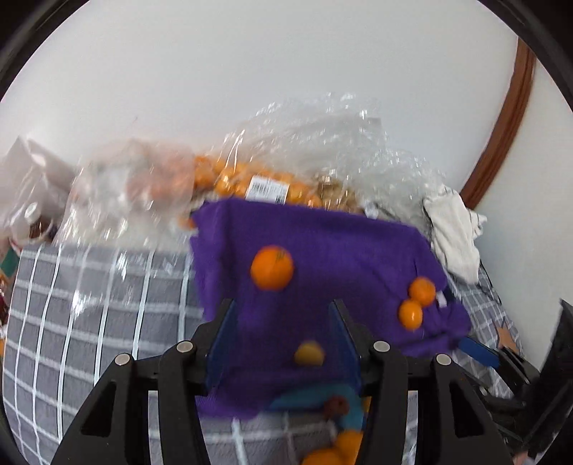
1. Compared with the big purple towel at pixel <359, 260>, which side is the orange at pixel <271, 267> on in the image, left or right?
left
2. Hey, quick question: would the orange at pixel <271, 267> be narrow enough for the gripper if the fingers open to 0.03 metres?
no
